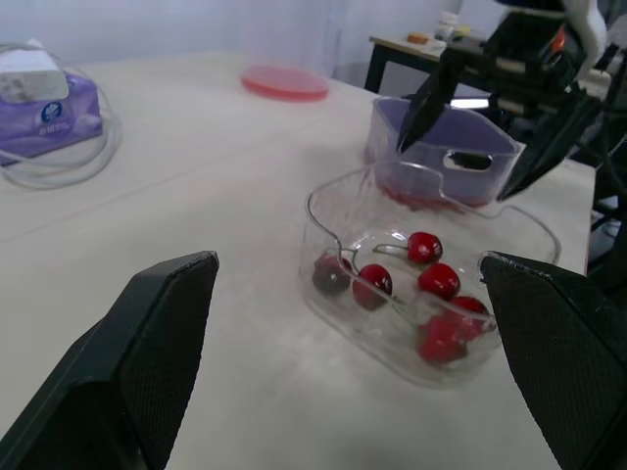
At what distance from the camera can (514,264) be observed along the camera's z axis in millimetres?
87

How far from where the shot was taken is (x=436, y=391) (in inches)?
9.29

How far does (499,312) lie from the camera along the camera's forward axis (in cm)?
9.4

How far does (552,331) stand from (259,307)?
21.3 centimetres

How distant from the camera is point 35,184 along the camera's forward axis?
1.110ft

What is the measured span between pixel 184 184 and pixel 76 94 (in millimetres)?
165

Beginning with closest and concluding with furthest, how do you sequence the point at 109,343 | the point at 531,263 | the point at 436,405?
1. the point at 109,343
2. the point at 531,263
3. the point at 436,405

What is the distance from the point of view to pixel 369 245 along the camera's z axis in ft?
1.134

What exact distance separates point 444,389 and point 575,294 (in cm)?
18.9

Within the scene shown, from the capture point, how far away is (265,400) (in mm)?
211

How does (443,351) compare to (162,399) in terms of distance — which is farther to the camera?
(443,351)

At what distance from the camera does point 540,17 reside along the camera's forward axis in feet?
0.736

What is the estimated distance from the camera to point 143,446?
6.2 cm

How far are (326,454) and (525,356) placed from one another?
0.473 feet

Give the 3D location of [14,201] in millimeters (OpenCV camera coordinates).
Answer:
(-252, -33, 316)

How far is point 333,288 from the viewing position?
28.2cm

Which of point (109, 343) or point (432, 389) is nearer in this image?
point (109, 343)

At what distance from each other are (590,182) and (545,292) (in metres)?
0.647

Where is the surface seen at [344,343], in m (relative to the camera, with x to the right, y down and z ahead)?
(0.017, 0.067, 0.253)

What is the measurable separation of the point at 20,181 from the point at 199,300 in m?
0.353

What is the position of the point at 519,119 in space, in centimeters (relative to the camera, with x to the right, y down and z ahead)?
(13.5, -8.0, 25.6)

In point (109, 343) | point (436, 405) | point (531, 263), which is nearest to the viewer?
point (109, 343)
